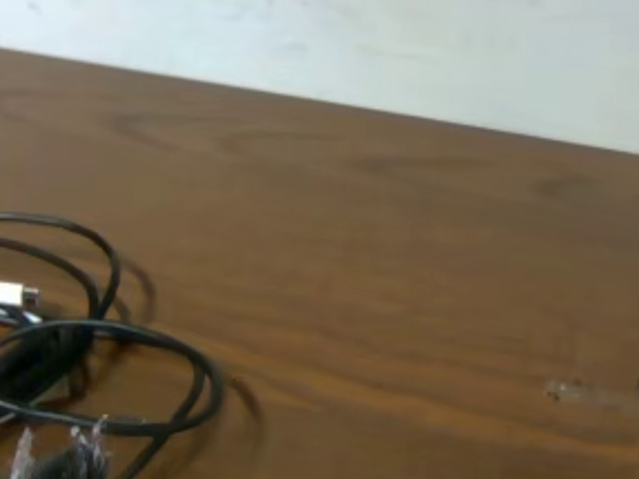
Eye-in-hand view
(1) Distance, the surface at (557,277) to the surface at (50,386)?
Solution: 27.3 cm
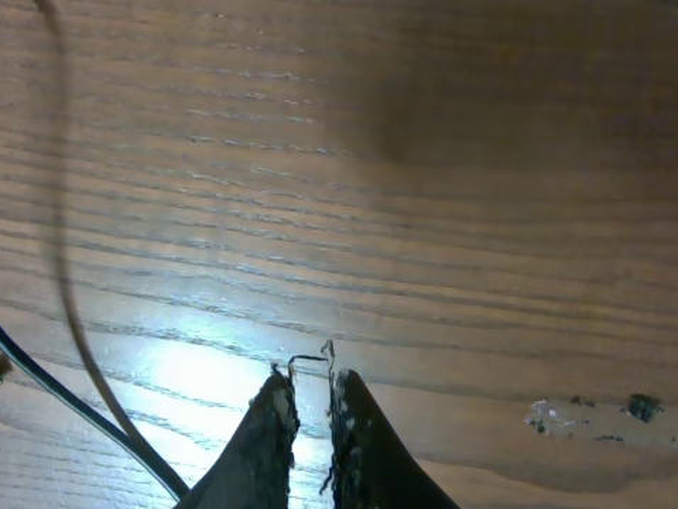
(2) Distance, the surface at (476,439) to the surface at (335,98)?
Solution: 14.0 cm
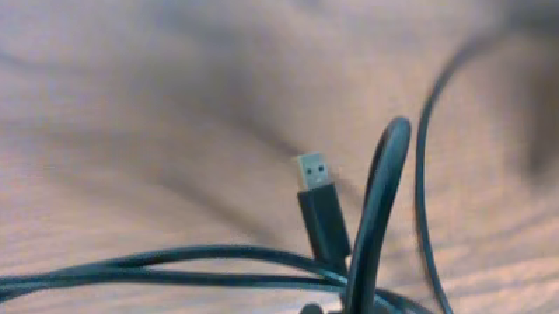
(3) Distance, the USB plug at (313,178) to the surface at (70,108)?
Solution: 14.5 cm
